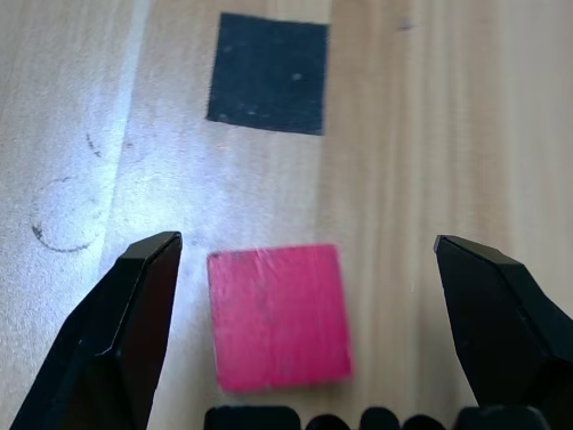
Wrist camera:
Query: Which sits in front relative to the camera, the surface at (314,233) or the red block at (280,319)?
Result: red block at (280,319)
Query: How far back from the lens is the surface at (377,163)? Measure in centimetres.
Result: 18.8
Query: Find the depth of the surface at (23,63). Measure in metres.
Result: 0.183
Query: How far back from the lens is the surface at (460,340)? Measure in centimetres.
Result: 11.1
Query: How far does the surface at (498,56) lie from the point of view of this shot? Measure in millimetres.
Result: 208
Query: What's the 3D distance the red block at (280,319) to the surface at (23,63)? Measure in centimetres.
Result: 15.1
